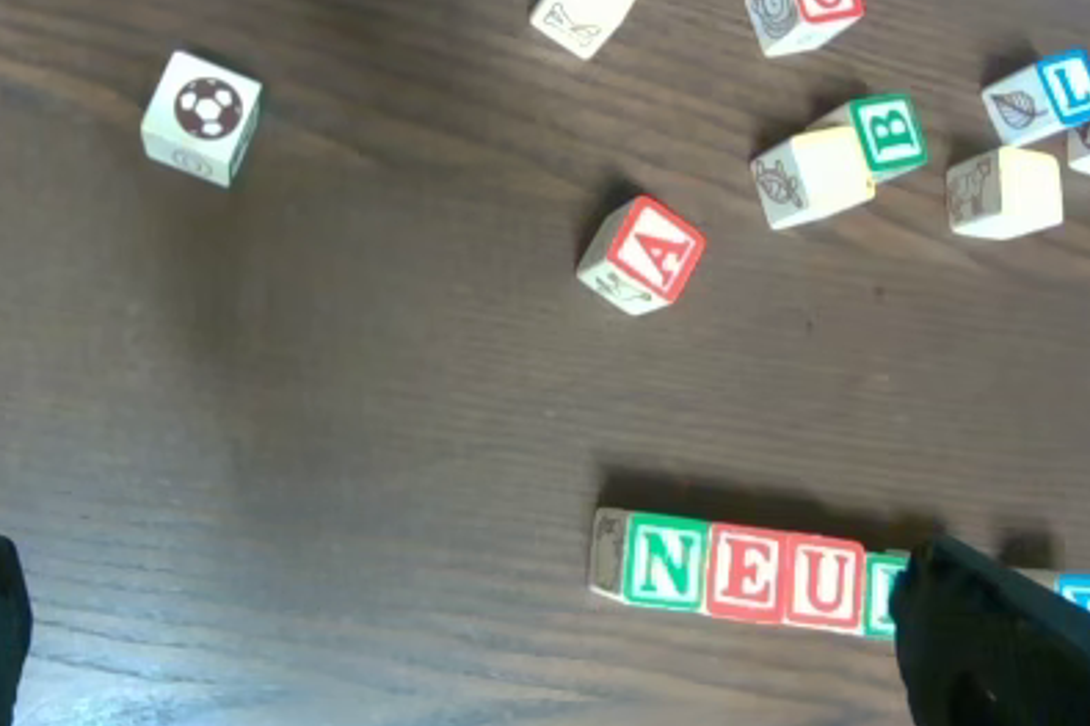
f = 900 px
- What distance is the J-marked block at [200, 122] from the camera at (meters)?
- 0.288 meters
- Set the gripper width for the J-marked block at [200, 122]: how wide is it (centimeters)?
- 3.3 centimeters
